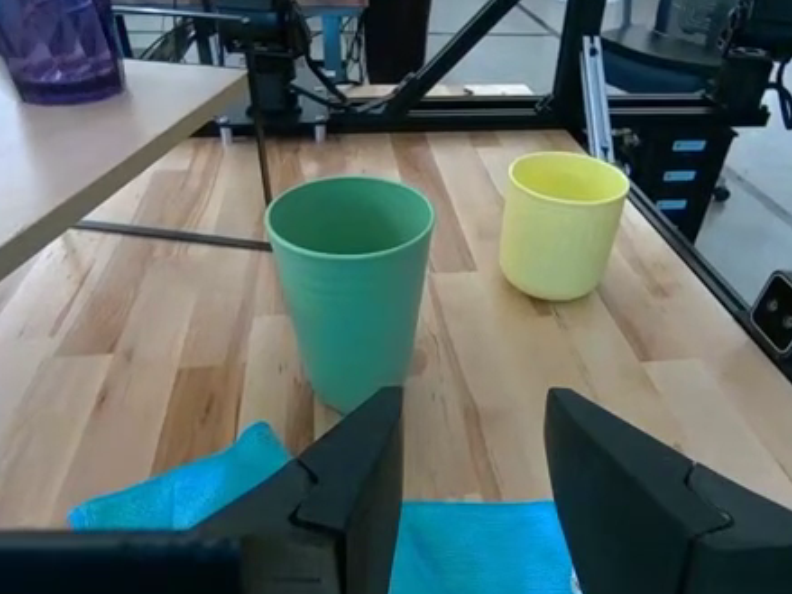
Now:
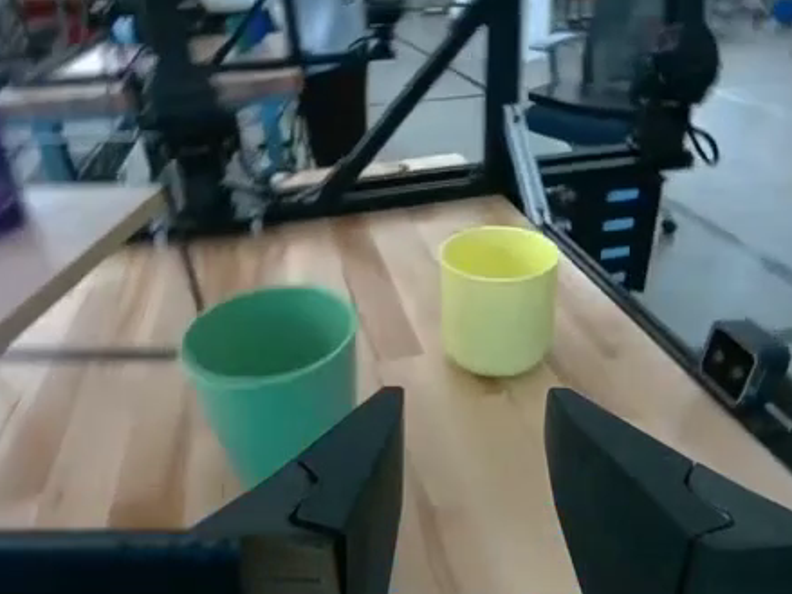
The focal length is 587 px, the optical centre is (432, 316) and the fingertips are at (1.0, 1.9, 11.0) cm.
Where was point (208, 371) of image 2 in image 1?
[285, 241]
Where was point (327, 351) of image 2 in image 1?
[404, 239]
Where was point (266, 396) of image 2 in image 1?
[345, 269]
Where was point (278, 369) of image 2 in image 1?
[354, 248]
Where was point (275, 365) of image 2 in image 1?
[350, 244]
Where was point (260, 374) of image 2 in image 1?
[336, 251]
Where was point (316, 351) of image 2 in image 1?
[393, 237]
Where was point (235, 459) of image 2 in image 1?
[300, 335]
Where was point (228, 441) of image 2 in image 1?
[296, 313]
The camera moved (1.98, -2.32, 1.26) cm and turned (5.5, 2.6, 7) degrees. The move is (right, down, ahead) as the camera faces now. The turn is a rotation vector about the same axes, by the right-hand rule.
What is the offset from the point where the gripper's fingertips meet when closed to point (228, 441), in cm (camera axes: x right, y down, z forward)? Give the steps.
In image 1: (296, 313)
Lens distortion: small
Corrected for the turn = (296, 313) rotated by (-5.5, -2.6, -7) degrees = (271, 388)
Parallax in y = 388 - 441 = -53 px
Pixels from centre = 388 - 316 = 72 px
Depth = (focal length × move down - pixels from centre × move ahead) / parallax = (587 × (-2.32) - 72 × 1.26) / (-53) = (-1361.84 - 90.72) / (-53) = -1452.56 / (-53) = 27.4 cm
Right of the camera = (x - centre x) × depth / focal length = (228 - 432) × 27.4 / 587 = -9.5 cm
Down from the camera = (y - centre y) × depth / focal length = (441 - 316) × 27.4 / 587 = 5.8 cm
From the fingertips = (right, down, depth) - fingertips = (-9.5, 5.8, 27.4) - (1.0, 1.9, 11.0) = (-10.5, 3.9, 16.4) cm
Would the fingertips close on that exact spot? no
